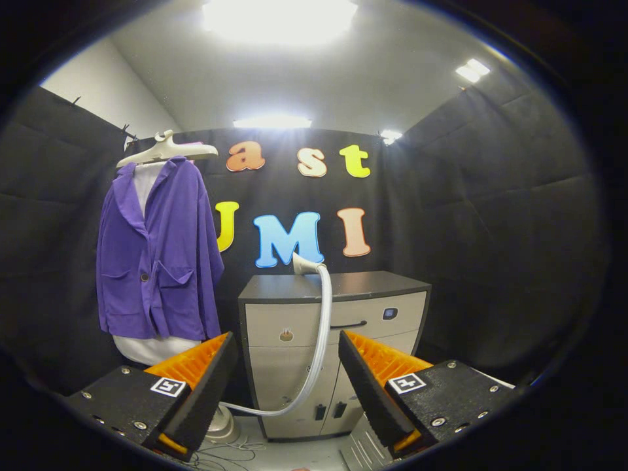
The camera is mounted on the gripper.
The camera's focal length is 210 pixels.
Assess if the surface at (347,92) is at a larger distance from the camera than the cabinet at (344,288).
yes
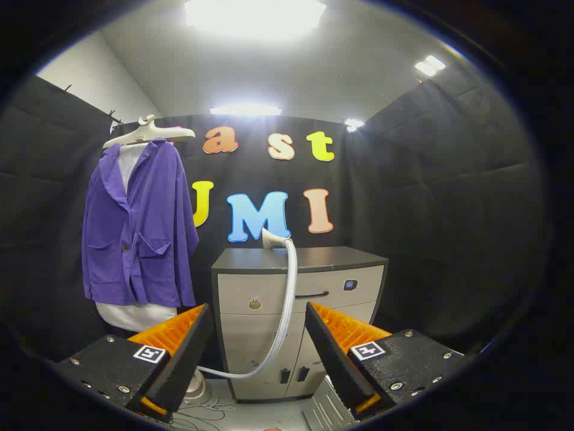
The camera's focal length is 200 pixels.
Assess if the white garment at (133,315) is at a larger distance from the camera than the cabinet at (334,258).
no
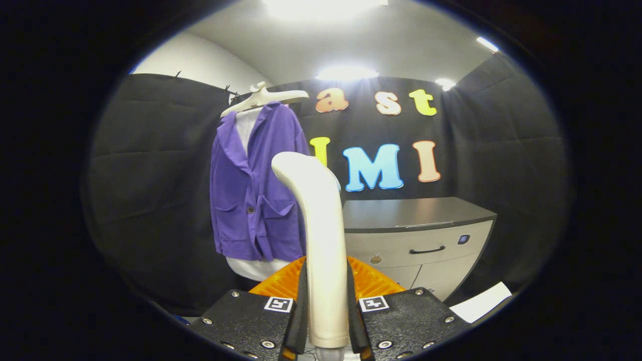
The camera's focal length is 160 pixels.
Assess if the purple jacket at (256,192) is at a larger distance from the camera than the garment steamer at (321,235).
yes
